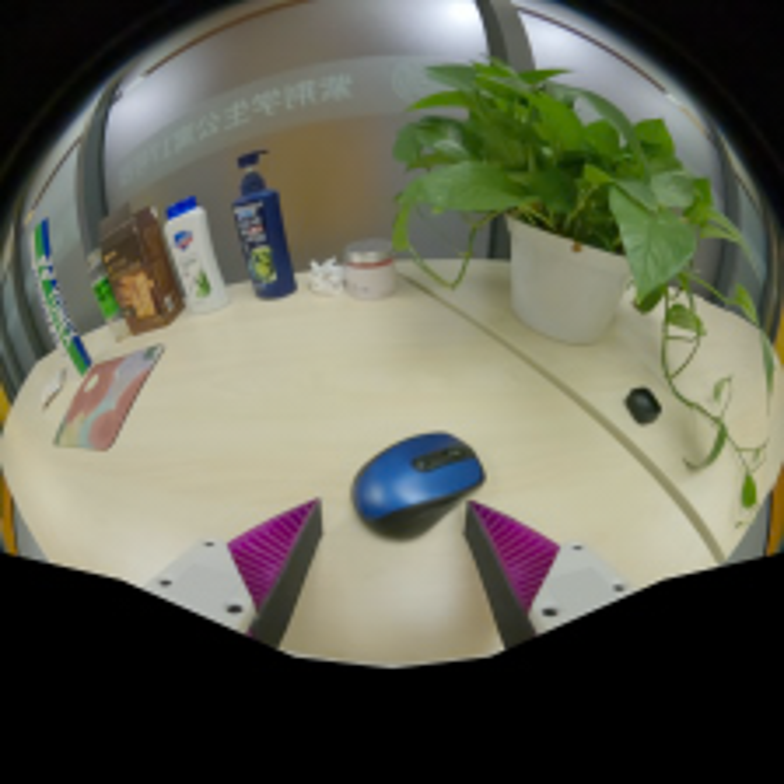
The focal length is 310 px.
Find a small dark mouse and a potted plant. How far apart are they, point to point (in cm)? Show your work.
Small dark mouse: pixel (411, 484), depth ≈ 18.2 cm
Potted plant: pixel (558, 187), depth ≈ 17.2 cm
Offset in the image plane ≈ 24.8 cm
Depth offset = 18.2 - 17.2 = 1.0 cm
Total distance = sqrt(offset in the image plane^2 + depth offset^2) = sqrt(24.8^2 + 1.0^2) = 24.8 cm
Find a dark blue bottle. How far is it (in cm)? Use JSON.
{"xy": [257, 215], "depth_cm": 33.5}
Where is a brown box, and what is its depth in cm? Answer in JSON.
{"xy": [141, 295], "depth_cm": 37.3}
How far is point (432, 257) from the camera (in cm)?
58.6
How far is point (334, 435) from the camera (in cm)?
25.3
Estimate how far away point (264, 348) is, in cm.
34.8
